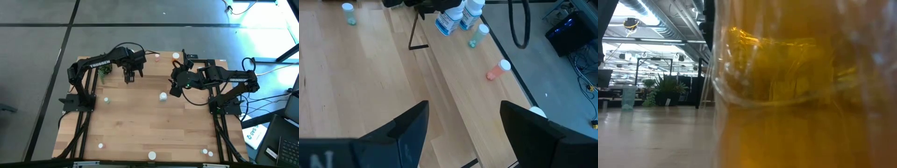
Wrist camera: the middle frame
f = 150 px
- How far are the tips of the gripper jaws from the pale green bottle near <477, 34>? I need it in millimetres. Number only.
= 289
